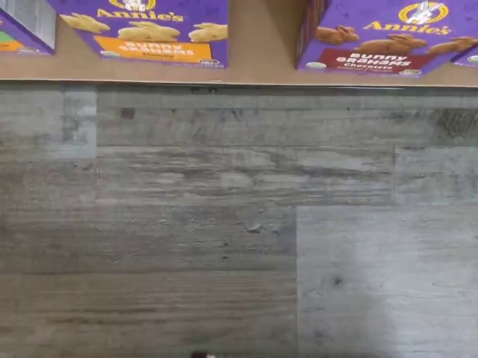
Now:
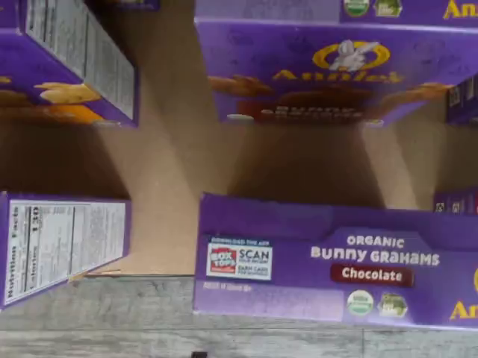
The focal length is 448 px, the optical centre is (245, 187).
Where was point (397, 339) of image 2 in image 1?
[420, 154]
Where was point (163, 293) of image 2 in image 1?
[241, 118]
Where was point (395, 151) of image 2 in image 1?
out of view
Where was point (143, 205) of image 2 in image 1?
[237, 30]
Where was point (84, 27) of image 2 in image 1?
out of view
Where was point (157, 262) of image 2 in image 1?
[248, 74]
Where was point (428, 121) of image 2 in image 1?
out of view
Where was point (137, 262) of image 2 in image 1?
[233, 73]
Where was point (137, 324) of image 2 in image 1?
[221, 142]
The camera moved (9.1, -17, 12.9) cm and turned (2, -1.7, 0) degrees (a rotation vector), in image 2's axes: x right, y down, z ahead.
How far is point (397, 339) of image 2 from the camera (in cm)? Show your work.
In image 1: (420, 154)
Lens distortion: small
With the camera's turn undone = (420, 154) rotated by (-2, 1.7, 0) degrees = (435, 169)
Disparity in y = 169 - 339 = -170 px
Pixels from centre = 169 - 187 = -18 px
Depth = (focal length * move down - pixels from centre * move ahead) / disparity = (448 * (-17) - (-18) * 12.9) / (-170) = (-7616 - (-232.2)) / (-170) = -7383.8 / (-170) = 43.4 cm
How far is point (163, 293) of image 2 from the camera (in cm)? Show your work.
In image 1: (241, 118)
Lens distortion: small
With the camera's turn undone = (241, 118) rotated by (-2, 1.7, 0) degrees = (254, 134)
Disparity in y = 134 - 293 = -159 px
Pixels from centre = 134 - 187 = -53 px
Depth = (focal length * move down - pixels from centre * move ahead) / disparity = (448 * (-17) - (-53) * 12.9) / (-159) = (-7616 - (-683.7)) / (-159) = -6932.3 / (-159) = 43.6 cm
